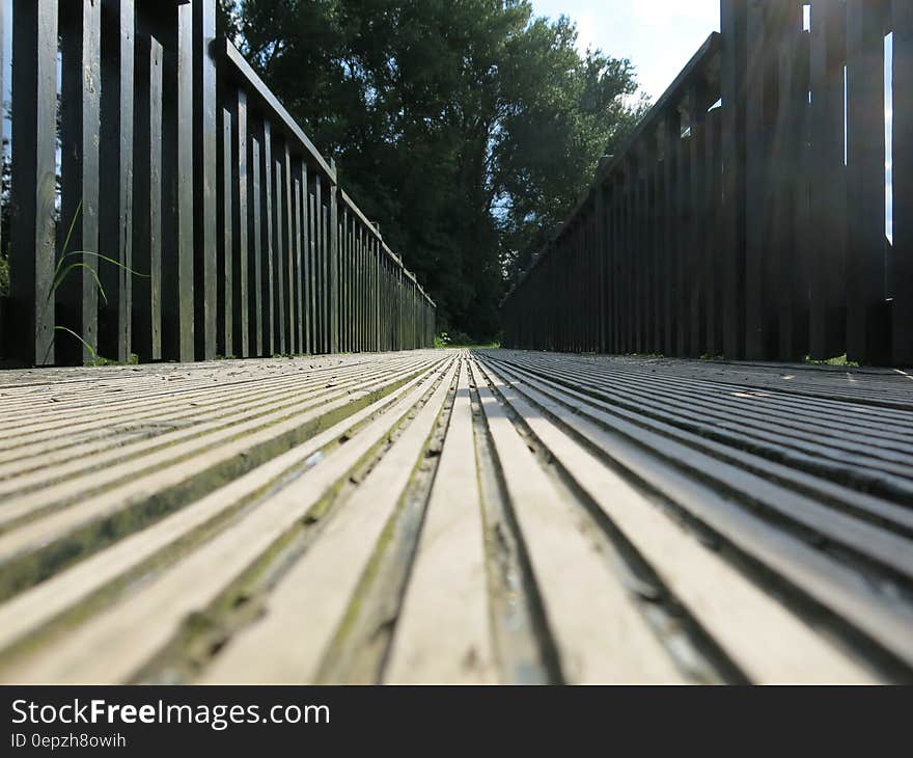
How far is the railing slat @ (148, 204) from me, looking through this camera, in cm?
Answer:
Approximately 208.6 centimeters.
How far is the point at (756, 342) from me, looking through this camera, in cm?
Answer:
Approximately 259.6 centimeters.
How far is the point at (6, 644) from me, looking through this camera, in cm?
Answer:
Approximately 54.5 centimeters.
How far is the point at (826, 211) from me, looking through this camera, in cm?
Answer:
Approximately 218.7 centimeters.
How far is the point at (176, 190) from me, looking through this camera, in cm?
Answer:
Approximately 225.0 centimeters.
